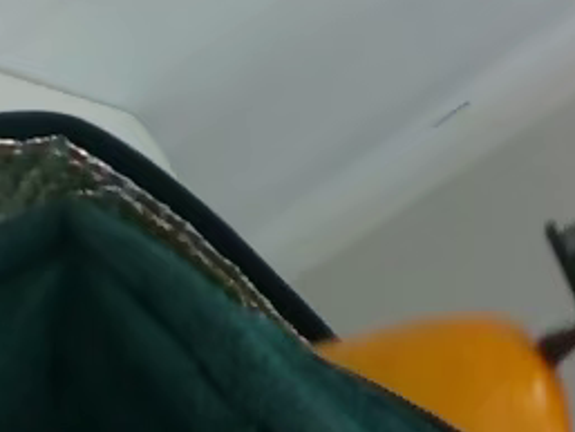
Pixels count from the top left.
Let me know the depth of the point at 538,189.
Options: 2.56m | 1.74m | 1.18m
1.74m
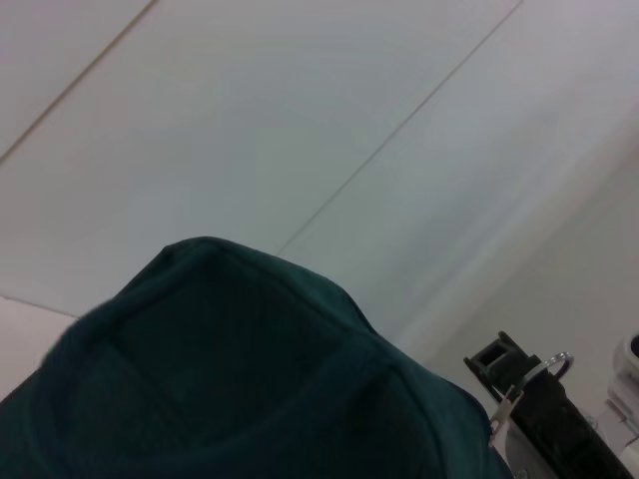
Let me know the depth of the point at 407,218.
Options: 1.61m | 0.93m | 0.54m
0.93m
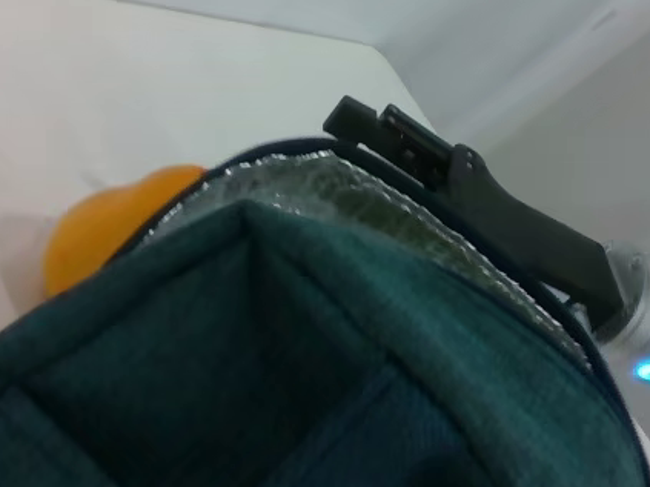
Let me know the depth of the point at 649,155.
Options: 8.12m | 2.82m | 1.66m | 4.78m
1.66m
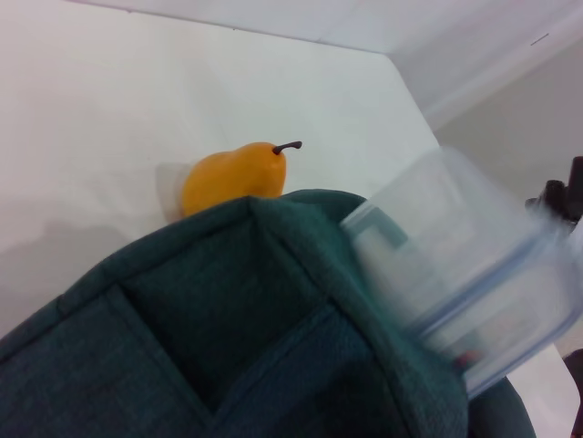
Let me know the depth of the pear at 232,178.
Options: 0.68m | 0.36m
0.36m
